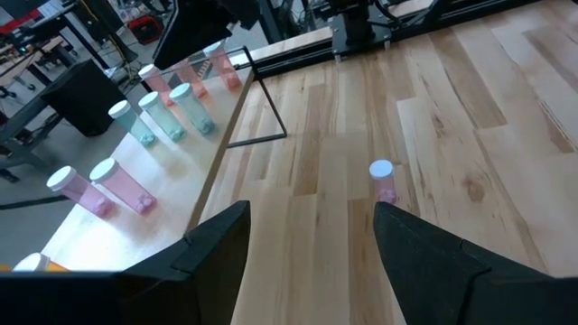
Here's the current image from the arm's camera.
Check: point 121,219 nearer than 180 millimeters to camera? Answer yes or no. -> no
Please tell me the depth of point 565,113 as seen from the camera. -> 375 millimeters
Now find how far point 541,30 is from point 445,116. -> 256 millimeters
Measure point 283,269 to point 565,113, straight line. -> 418 millimeters
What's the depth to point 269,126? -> 592 millimeters
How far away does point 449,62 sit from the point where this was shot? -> 525 millimeters
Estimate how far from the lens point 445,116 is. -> 442 millimeters
